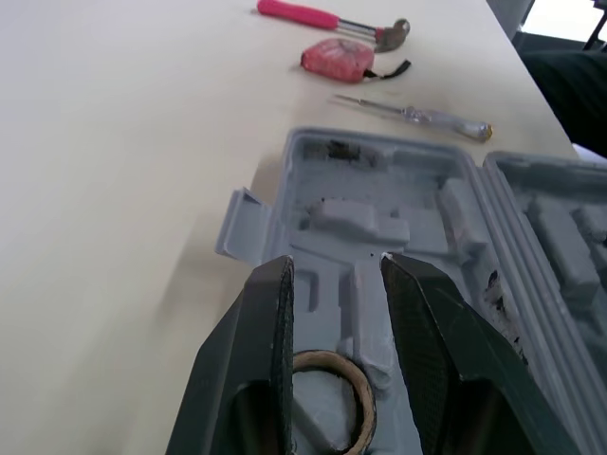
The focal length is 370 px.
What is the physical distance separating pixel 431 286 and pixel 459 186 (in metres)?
0.173

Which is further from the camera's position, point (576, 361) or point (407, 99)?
point (407, 99)

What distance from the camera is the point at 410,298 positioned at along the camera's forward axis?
7.9 cm

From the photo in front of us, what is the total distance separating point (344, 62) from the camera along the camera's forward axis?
351 millimetres

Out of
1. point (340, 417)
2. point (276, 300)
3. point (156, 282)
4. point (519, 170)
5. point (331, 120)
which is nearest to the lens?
point (276, 300)

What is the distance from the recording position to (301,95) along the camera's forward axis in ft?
1.132

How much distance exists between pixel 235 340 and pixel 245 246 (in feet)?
0.375

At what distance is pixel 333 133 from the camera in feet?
0.833

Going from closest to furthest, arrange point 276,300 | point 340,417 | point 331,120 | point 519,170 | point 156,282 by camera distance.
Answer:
1. point 276,300
2. point 340,417
3. point 156,282
4. point 519,170
5. point 331,120

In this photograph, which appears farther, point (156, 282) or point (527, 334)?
point (156, 282)

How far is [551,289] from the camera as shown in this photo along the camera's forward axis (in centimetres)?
17.4

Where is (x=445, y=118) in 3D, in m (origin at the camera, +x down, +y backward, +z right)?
(-0.095, -0.320, 0.118)

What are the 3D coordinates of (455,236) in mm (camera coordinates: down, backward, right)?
(3, -209, 83)

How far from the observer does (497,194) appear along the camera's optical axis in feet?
0.730

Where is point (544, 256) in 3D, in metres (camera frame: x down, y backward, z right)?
(0.013, -0.190, 0.120)

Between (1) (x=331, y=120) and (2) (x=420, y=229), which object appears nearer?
(2) (x=420, y=229)

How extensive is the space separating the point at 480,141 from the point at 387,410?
24.0cm

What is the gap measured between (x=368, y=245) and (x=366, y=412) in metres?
0.093

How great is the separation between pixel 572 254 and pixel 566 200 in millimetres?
67

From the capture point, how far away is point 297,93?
0.348 metres

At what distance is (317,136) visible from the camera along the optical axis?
0.833 feet

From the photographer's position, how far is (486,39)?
0.494 metres

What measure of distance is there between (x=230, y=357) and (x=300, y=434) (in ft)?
0.323
